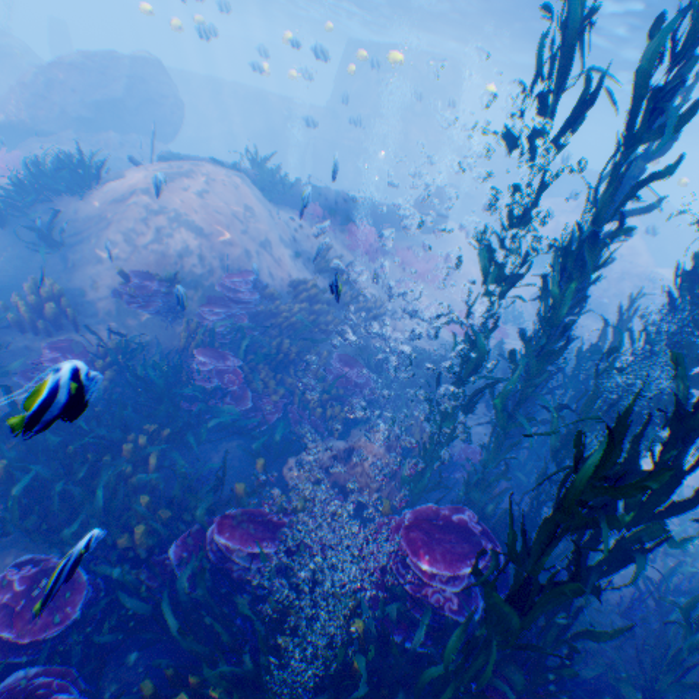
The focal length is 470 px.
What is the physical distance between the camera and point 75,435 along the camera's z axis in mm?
7809

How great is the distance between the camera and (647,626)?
6.16 metres

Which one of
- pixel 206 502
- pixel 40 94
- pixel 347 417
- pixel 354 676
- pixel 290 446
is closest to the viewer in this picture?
pixel 354 676

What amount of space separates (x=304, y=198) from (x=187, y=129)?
113 ft

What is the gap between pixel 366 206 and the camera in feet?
58.6

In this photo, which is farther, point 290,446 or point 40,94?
point 40,94

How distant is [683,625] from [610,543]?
404 cm

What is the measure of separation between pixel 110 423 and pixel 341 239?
35.5 feet

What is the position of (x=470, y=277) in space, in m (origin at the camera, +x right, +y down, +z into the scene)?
(5.36, -3.16, 20.53)

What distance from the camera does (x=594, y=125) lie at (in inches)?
2363

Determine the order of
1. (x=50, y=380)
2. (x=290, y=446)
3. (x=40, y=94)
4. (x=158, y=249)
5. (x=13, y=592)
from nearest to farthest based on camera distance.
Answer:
1. (x=50, y=380)
2. (x=13, y=592)
3. (x=290, y=446)
4. (x=158, y=249)
5. (x=40, y=94)

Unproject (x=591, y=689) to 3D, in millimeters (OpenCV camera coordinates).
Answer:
(2843, 3989, 5219)

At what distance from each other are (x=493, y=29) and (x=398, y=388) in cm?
2853

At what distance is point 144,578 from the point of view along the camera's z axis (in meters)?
5.62

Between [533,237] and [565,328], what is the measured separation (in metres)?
1.12

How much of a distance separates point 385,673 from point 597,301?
748 inches

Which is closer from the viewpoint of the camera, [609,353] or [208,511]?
[609,353]

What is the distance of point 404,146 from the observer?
3361cm

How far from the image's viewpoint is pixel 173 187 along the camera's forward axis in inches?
474

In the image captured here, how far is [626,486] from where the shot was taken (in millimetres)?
2532

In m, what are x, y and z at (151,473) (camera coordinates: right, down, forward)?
(-2.99, 1.89, 7.19)

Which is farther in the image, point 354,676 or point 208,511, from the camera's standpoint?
point 208,511

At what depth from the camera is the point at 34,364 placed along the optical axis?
9057mm
